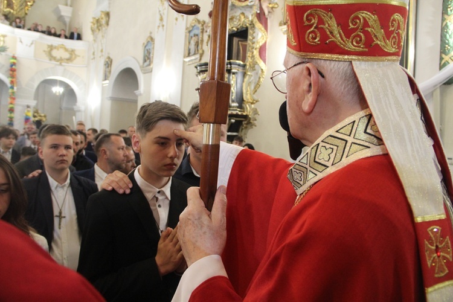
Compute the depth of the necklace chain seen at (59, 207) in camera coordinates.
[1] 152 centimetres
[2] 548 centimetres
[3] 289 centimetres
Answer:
[3]
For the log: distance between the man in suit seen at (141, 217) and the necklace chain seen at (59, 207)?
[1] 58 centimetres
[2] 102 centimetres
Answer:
[2]
